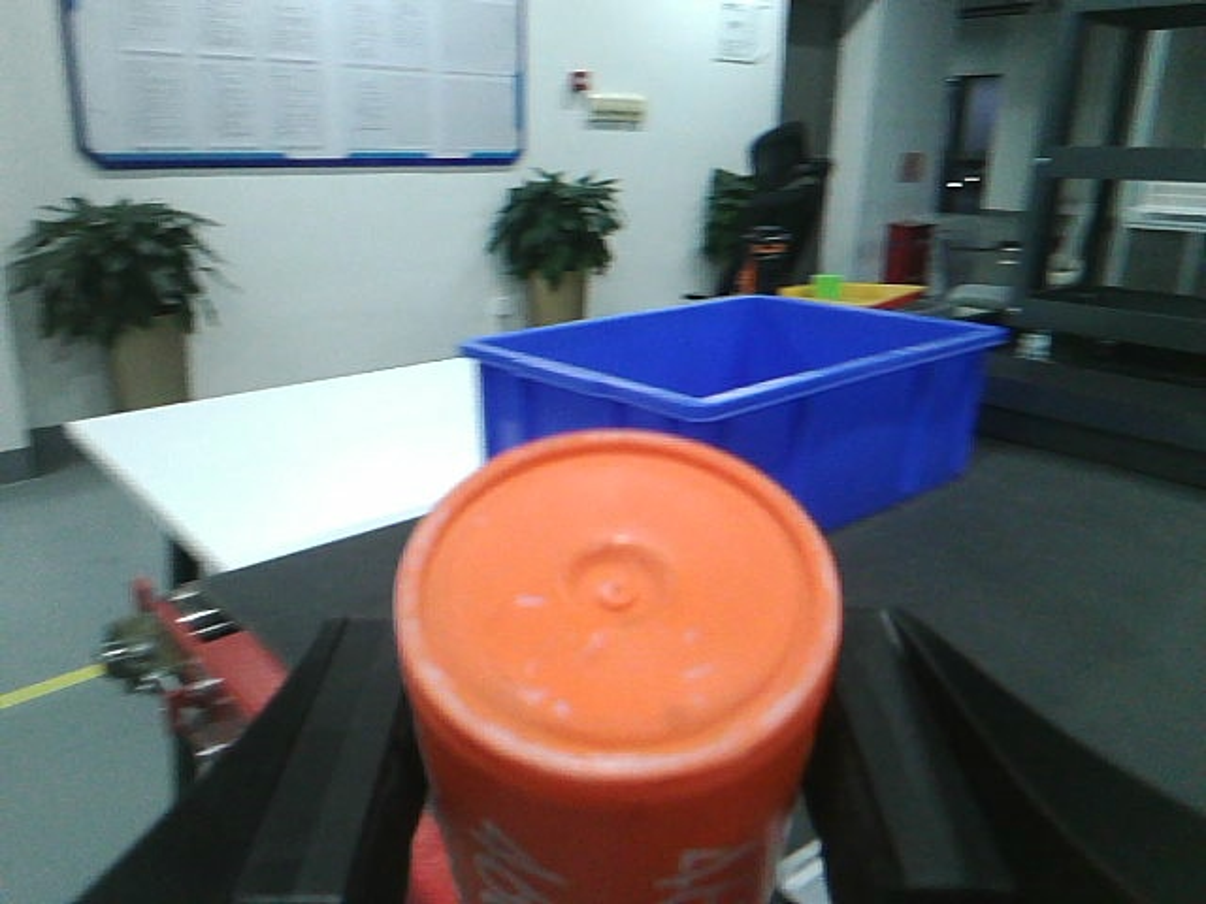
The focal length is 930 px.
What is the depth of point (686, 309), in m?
1.15
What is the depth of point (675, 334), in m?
1.14
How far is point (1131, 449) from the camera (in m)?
1.05
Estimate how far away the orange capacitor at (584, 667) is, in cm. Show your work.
True size ≈ 4.2 cm
Edge pixels: (400, 667), (835, 667)
Size in pixels = 835 - 400 = 435 px
Depth = focal length · true size / size in pixels = 930 · 4.2 / 435 = 9.0 cm
